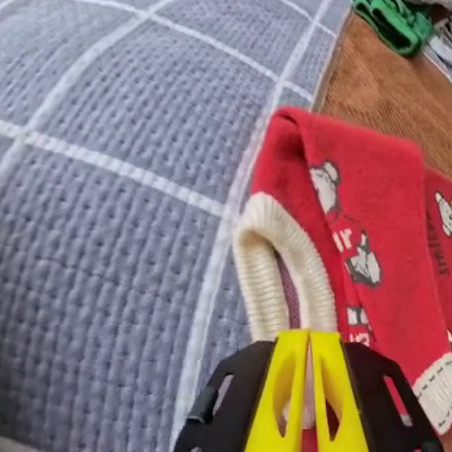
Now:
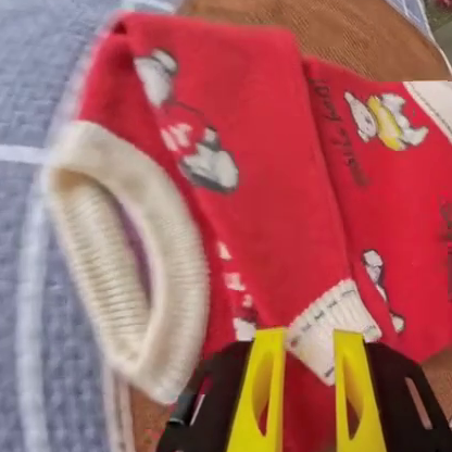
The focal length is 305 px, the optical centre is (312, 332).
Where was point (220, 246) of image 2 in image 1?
[347, 313]
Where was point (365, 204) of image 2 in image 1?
[445, 292]
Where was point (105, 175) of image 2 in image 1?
[280, 243]
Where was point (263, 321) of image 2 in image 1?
hidden
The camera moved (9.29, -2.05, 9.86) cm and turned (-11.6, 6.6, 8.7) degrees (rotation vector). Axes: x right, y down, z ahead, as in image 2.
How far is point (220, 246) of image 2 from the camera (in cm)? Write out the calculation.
In image 1: (347, 313)
Lens distortion: too large to triangulate
Depth ≈ 32.4 cm
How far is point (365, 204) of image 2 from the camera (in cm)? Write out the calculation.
In image 1: (445, 292)
Lens distortion: too large to triangulate
Depth ≈ 50.8 cm
